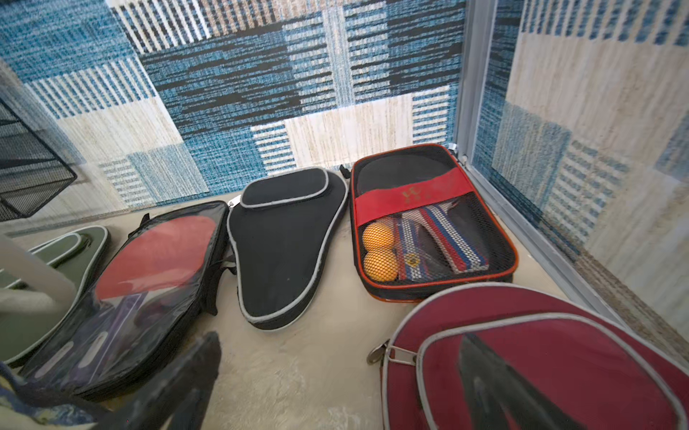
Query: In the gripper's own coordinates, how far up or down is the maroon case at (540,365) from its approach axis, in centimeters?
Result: down 8.2 centimeters
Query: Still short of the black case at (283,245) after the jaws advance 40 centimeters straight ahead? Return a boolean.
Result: false
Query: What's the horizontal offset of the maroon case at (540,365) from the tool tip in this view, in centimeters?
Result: right 14.3 centimeters
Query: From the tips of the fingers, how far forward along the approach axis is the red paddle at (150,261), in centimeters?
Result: 22.4 centimeters
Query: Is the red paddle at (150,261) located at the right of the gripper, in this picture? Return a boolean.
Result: false
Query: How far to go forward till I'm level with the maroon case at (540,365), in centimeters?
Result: 4.8 centimeters
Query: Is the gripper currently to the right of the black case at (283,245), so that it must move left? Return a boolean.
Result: true
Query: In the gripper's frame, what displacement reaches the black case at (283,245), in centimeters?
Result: left 7.8 centimeters; down 9.1 centimeters; forward 20.6 centimeters
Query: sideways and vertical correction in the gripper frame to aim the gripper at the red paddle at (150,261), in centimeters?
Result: left 28.4 centimeters; down 13.1 centimeters
